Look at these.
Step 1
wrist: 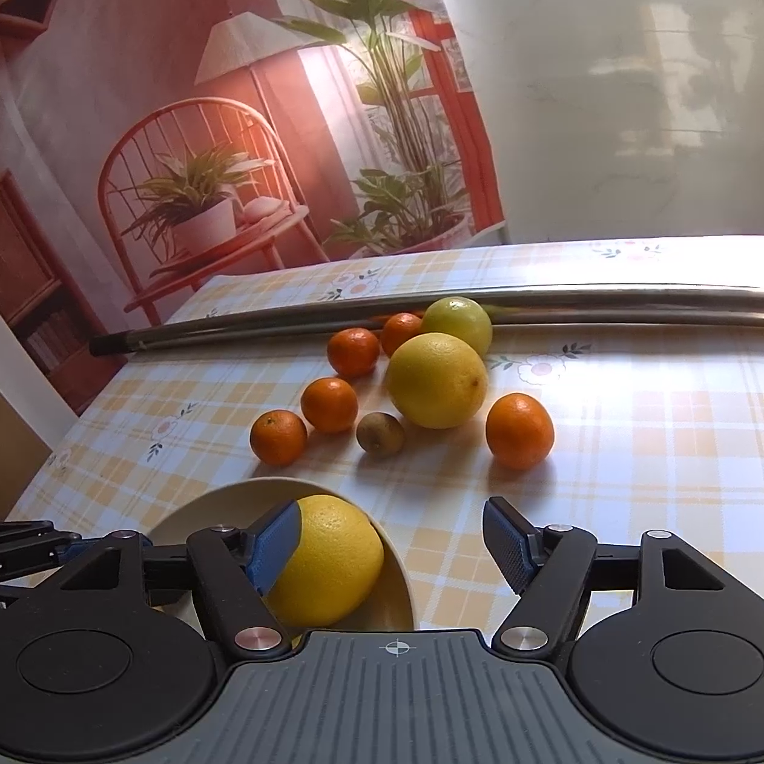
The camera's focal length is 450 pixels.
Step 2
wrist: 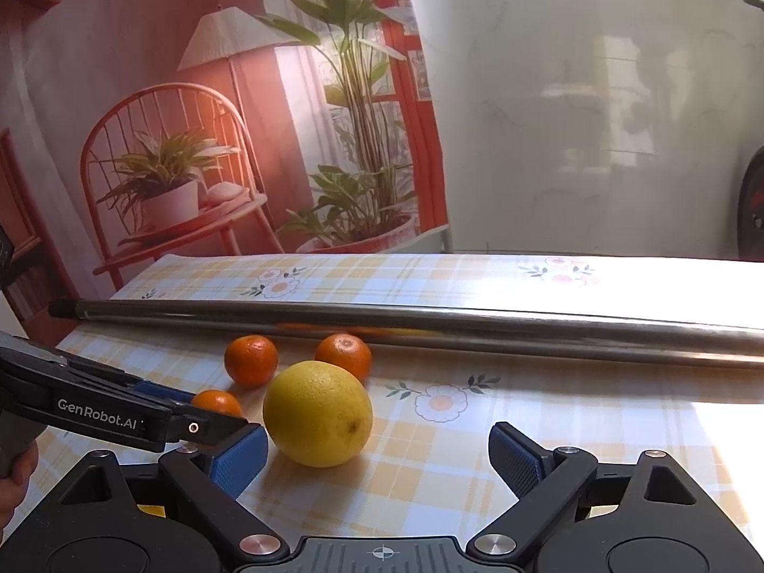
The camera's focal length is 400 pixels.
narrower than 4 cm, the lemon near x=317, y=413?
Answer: No
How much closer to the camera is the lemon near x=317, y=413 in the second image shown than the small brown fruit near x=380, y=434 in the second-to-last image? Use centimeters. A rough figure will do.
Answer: 7 cm
